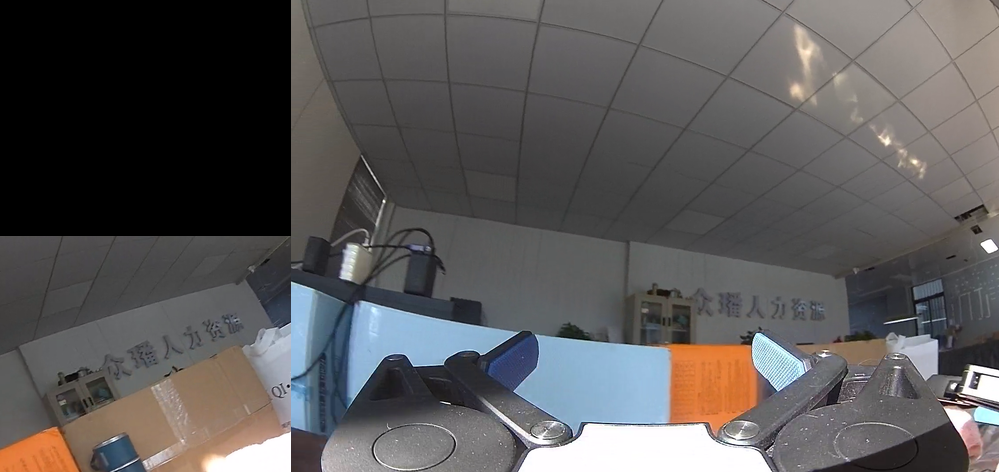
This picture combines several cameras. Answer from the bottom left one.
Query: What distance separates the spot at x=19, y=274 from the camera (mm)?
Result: It's roughly 2805 mm from the lens.
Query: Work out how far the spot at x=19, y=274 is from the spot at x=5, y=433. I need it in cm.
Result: roughly 192.7 cm
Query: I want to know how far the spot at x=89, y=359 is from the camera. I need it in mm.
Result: It's roughly 4386 mm from the lens.
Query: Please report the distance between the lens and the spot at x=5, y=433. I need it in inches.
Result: Its depth is about 143.3 in.
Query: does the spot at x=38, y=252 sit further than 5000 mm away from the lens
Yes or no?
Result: No
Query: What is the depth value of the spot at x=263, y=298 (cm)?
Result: Somewhere near 605.1 cm.
